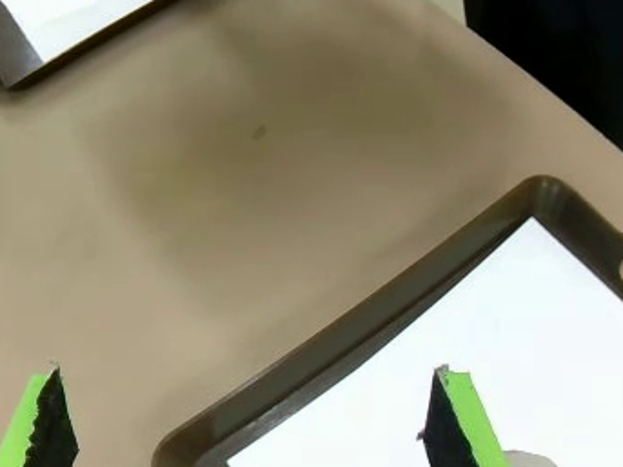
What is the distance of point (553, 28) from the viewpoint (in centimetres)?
73.9

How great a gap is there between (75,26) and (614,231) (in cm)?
61.2

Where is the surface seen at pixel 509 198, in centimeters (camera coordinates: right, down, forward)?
(15.8, -2.6, 50.6)

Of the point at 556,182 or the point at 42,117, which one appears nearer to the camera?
the point at 556,182

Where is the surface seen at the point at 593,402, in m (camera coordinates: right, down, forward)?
(0.209, 0.125, 0.444)

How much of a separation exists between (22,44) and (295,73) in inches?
13.44

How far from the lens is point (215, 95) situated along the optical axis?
63.1cm

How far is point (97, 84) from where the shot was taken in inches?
25.94

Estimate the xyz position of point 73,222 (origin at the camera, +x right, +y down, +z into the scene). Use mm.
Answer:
(-218, -8, 577)

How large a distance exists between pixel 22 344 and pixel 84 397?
0.080 m

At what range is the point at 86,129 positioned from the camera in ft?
2.064

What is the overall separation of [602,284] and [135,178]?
0.418m

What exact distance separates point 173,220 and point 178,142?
8.7 cm

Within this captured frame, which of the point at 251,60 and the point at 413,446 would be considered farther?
the point at 251,60

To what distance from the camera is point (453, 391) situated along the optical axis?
0.126 m

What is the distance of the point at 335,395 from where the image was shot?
0.471 metres

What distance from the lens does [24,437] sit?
10.8 centimetres

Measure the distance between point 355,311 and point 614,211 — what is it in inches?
9.56

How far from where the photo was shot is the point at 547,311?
48.2cm

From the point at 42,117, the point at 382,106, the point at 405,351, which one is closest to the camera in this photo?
the point at 405,351

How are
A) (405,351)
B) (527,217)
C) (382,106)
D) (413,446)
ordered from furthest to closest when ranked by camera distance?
1. (382,106)
2. (527,217)
3. (405,351)
4. (413,446)

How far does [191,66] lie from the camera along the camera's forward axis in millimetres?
654

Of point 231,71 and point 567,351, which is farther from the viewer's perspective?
point 231,71
